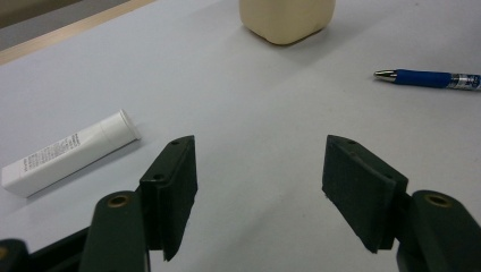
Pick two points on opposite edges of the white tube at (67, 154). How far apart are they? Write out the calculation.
Physical size ≈ 2.4 cm
Edges: (61, 140), (75, 171)
Apparent size = sqrt((75 - 61)^2 + (171 - 140)^2) = 34 px
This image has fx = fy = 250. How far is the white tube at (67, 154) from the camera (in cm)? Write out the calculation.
Distance from the camera = focal length * physical size / apparent size = 250 * 2.4 / 34 = 17.6 cm
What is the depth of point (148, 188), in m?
0.070
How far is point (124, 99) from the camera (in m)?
0.232
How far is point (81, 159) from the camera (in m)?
0.176
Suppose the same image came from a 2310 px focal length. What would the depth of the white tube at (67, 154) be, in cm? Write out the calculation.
Distance from the camera = focal length * physical size / apparent size = 2310 * 2.4 / 34 = 163.1 cm
